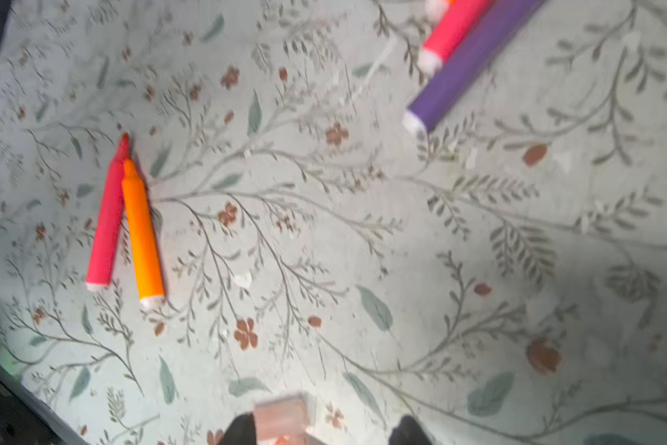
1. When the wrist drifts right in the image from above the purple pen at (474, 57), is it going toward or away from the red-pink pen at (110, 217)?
Away from
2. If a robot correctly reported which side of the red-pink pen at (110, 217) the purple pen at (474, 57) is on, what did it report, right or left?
Right
